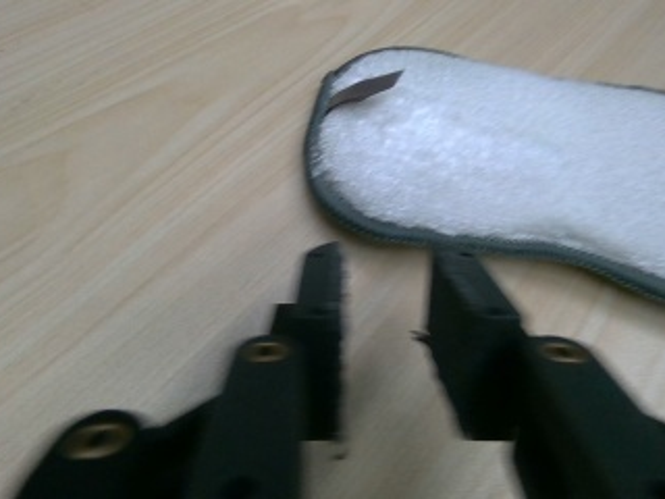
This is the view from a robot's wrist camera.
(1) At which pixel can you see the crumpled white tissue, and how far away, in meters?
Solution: crumpled white tissue not found
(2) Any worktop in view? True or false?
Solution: true
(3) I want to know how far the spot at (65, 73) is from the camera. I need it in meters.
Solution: approx. 0.18 m
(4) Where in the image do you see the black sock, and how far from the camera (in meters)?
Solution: not in this picture
